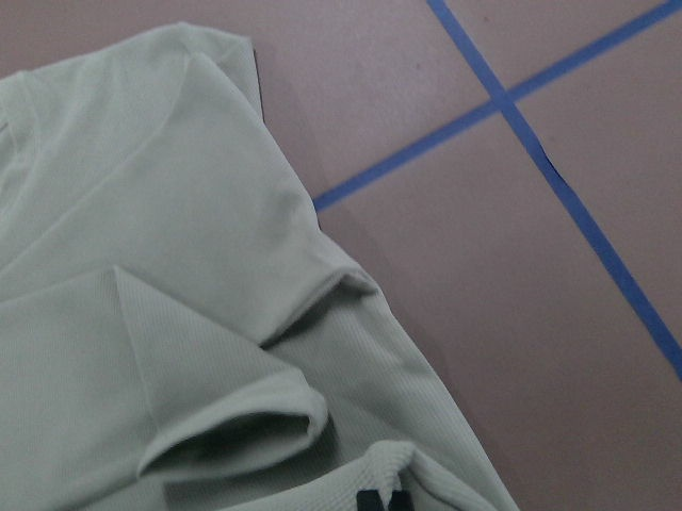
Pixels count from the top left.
Could you figure out which of point <536, 460> and point <100, 397> is farther away? Answer in JSON.
Answer:
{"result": "point <100, 397>"}
Tell me how far into the scene point <448, 481> sits, measured from the camera. Answer in cm. Round it. Answer in JSON.
Answer:
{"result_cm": 20}
the camera and point <510, 490> less than 60 centimeters apart? Answer in JSON.
Answer:
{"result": true}
Let me know the depth of point <599, 386>. Answer in cm. Round it. Answer in JSON.
Answer:
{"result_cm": 27}
